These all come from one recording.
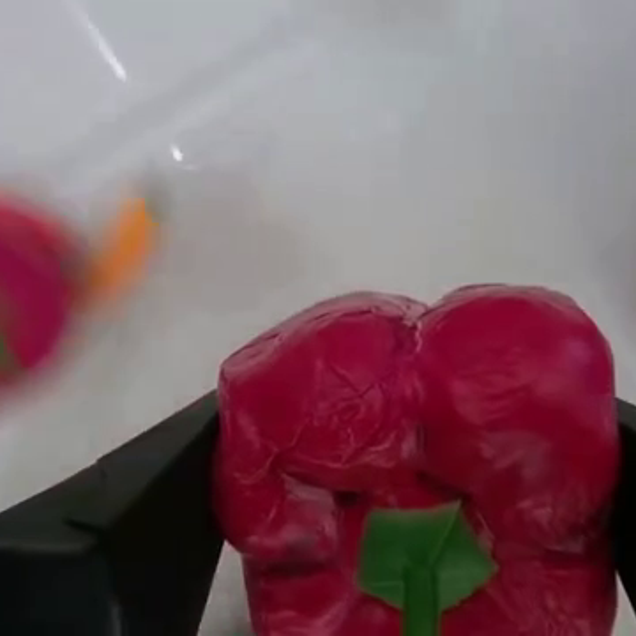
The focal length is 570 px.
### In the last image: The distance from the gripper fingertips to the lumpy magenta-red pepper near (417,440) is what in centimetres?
About 3 cm

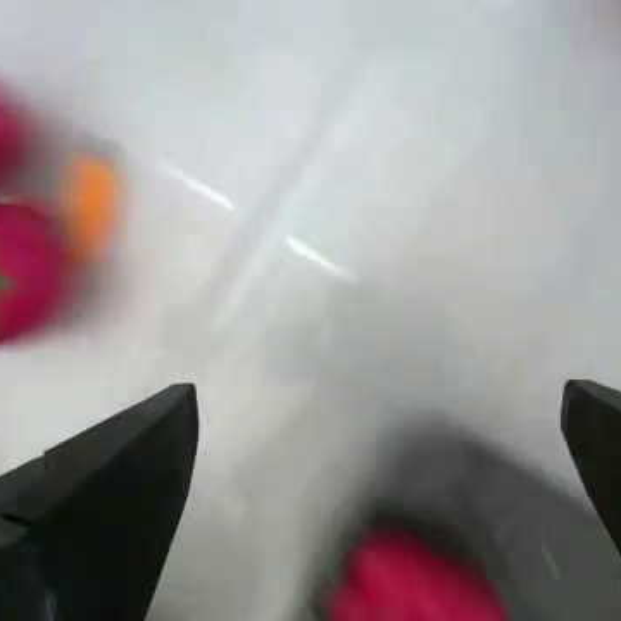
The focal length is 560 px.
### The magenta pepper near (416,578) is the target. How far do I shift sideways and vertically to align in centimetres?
Right 3 cm and down 13 cm

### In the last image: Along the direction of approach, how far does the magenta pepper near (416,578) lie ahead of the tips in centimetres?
About 9 cm

